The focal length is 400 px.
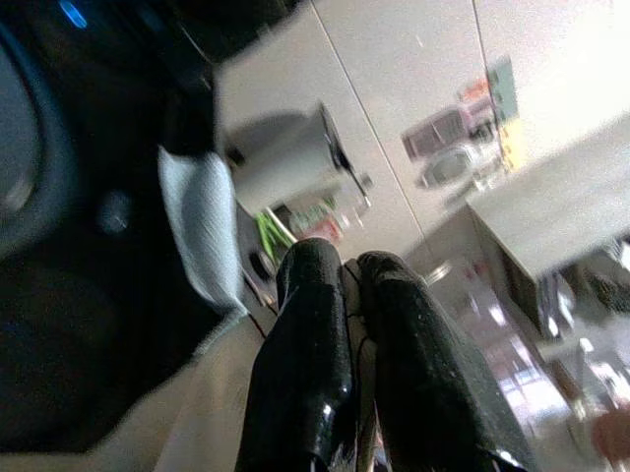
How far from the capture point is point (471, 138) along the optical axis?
99.8cm

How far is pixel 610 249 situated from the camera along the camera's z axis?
1.011 m

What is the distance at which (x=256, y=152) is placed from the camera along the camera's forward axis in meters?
0.841

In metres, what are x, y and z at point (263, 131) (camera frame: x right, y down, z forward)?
(-0.107, -0.218, 0.879)

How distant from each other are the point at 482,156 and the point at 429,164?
152mm

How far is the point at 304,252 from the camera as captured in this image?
0.274 ft

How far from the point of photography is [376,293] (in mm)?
74

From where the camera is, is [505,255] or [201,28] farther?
[505,255]

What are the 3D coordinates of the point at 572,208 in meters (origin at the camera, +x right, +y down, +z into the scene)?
(0.677, -0.055, 1.024)

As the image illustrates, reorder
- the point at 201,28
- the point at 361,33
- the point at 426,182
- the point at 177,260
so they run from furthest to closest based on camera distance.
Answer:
the point at 426,182 → the point at 361,33 → the point at 201,28 → the point at 177,260

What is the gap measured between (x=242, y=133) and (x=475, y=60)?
0.539 m

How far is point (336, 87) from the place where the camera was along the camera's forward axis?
2.766ft

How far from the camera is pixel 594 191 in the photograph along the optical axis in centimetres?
102.2

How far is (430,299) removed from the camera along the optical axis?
7.1 cm

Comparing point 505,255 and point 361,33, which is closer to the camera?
point 361,33

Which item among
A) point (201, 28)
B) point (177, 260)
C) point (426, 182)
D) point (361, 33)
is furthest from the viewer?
point (426, 182)

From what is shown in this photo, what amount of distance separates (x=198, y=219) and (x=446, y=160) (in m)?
0.892

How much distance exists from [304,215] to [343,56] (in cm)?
38.0

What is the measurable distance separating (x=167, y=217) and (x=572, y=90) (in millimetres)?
1083

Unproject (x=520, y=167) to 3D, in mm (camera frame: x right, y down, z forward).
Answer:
(581, -174, 1103)

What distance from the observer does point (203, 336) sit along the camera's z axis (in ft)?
0.661

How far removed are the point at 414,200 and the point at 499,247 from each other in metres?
0.290

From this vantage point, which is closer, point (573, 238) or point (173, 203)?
point (173, 203)
